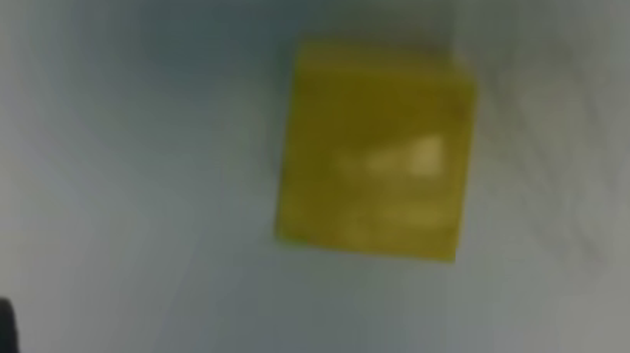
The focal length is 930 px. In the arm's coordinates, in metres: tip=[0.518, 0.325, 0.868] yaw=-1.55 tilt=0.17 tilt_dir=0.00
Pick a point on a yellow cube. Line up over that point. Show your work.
Yellow cube: at (380, 117)
Where the gripper would land: (328, 158)
Gap right in the image ~ 0.011 m
Gap up in the image ~ 0.008 m
Image right, in the arm's axes = (cos(yaw), sin(yaw)) = (cos(-1.55), sin(-1.55)) = (0.021, -1.000)
Image up, in the arm's axes = (-sin(yaw), cos(yaw)) = (1.000, 0.021)
Move = gap right * image right + gap up * image up = 0.011 * (0.021, -1.000) + 0.008 * (1.000, 0.021) = (0.008, -0.011) m
Target = tip + move = (0.518, 0.325) + (0.008, -0.011) = (0.526, 0.314) m
Length of the move = sqrt(0.008**2 + (-0.011)**2) = 0.014 m
Lined up to begin with (within 0.02 m)? 0.014 < 0.02, so yes
